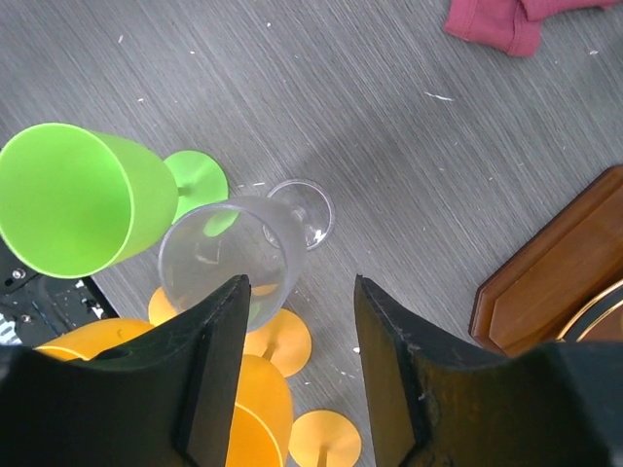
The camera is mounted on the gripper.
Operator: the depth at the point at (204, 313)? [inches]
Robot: 4.0 inches
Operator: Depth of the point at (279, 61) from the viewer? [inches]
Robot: 13.1 inches
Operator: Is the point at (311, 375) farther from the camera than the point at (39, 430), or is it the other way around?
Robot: the point at (311, 375)
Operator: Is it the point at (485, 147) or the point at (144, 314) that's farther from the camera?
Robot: the point at (144, 314)
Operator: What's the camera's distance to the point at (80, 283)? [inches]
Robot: 15.4 inches
